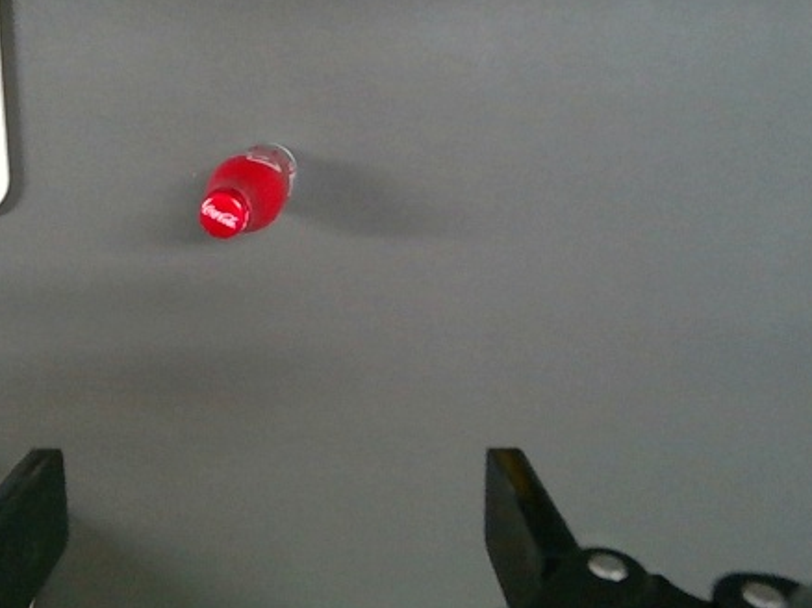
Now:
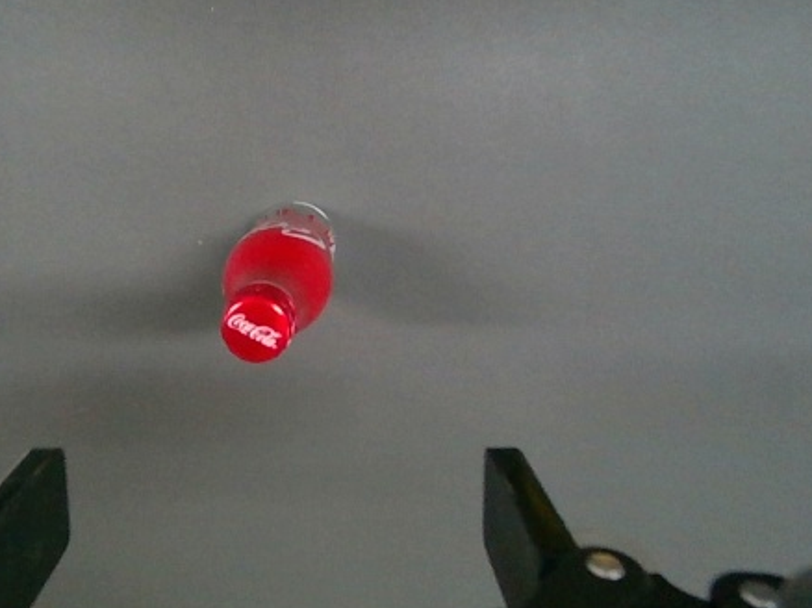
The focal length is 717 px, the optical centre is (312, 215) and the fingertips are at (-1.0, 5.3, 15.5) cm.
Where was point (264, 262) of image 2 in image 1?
[232, 177]
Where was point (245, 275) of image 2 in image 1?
[219, 184]
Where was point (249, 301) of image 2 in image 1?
[218, 198]
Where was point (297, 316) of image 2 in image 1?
[252, 209]
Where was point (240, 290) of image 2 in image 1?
[212, 191]
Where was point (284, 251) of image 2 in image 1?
[248, 170]
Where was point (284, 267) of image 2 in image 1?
[247, 180]
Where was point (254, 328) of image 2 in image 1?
[220, 214]
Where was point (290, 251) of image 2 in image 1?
[252, 170]
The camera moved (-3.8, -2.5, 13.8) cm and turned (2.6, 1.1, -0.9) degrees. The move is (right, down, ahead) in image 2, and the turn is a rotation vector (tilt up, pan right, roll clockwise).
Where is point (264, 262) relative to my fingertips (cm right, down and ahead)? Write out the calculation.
In image 1: (232, 177)
Lens distortion: small
With the camera's turn undone = (232, 177) rotated by (-2.6, -1.1, 0.9) degrees = (219, 208)
Shift in y = 208 - 262 = -54 px
Pixels from centre = 208 - 215 = -7 px
Depth = (focal length × move down - pixels from centre × move ahead) / shift = (717 × (-2.5) - (-7) × 13.8) / (-54) = (-1792.5 - (-96.6)) / (-54) = -1695.9 / (-54) = 31.4 cm
Right of the camera = (x - centre x) × depth / focal length = (264 - 312) × 31.4 / 717 = -2.1 cm
Down from the camera = (y - centre y) × depth / focal length = (262 - 215) × 31.4 / 717 = 2.1 cm
From the fingertips = (right, down, depth) - fingertips = (-2.1, 2.1, 31.4) - (-1.0, 5.3, 15.5) = (-1.1, -3.2, 15.9) cm
Between the fingers? no
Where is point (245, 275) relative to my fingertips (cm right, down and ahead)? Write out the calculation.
In image 1: (219, 184)
Lens distortion: small
With the camera's turn undone = (219, 184) rotated by (-2.6, -1.1, 0.9) degrees = (205, 215)
Shift in y = 215 - 275 = -60 px
Pixels from centre = 215 - 215 = 0 px
Depth = (focal length × move down - pixels from centre × move ahead) / shift = (717 × (-2.5) - 0 × 13.8) / (-60) = (-1792.5 - 0) / (-60) = -1792.5 / (-60) = 29.9 cm
Right of the camera = (x - centre x) × depth / focal length = (245 - 312) × 29.9 / 717 = -2.8 cm
Down from the camera = (y - centre y) × depth / focal length = (275 - 215) × 29.9 / 717 = 2.5 cm
From the fingertips = (right, down, depth) - fingertips = (-2.8, 2.5, 29.9) - (-1.0, 5.3, 15.5) = (-1.8, -2.8, 14.4) cm
Between the fingers? no
